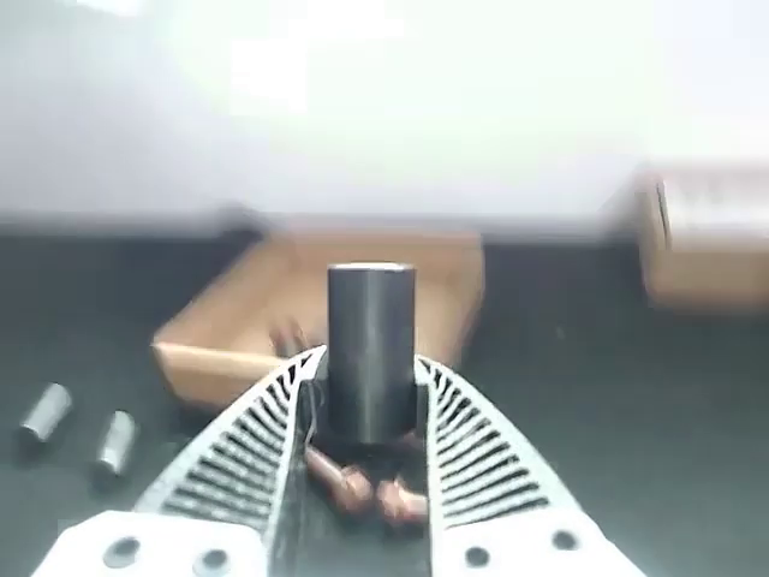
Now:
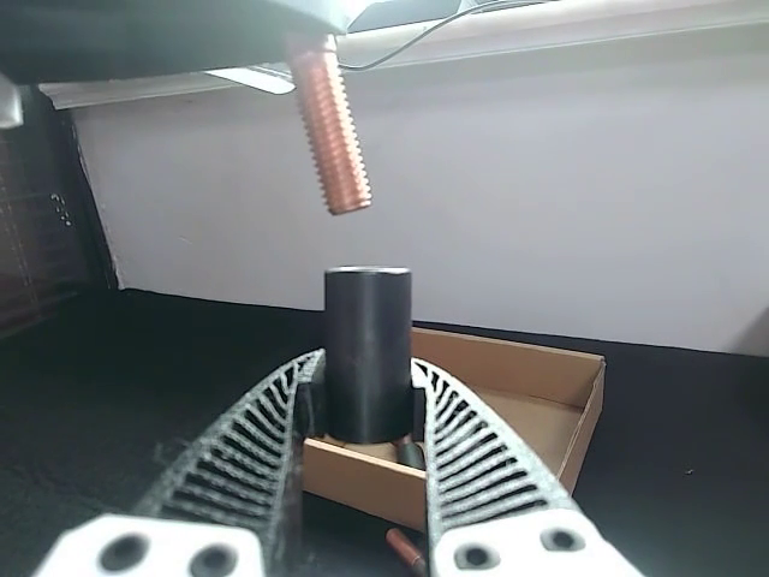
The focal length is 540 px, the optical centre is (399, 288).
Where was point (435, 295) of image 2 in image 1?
[320, 196]
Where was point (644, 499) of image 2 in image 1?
[522, 365]
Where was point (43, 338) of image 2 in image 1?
out of view
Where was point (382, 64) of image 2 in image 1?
out of view
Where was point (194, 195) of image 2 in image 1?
[31, 108]
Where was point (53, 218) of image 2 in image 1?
out of view
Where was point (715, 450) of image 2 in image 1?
[584, 313]
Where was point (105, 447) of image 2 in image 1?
out of view
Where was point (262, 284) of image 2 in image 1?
[131, 203]
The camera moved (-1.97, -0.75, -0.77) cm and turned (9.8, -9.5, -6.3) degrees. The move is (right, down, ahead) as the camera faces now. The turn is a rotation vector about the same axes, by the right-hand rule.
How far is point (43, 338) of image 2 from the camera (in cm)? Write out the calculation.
Same point in image 1: out of view, so can't triangulate
Depth ≈ 60.4 cm
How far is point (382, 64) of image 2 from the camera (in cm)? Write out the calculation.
Same point in image 1: out of view, so can't triangulate
Depth ≈ 49.9 cm
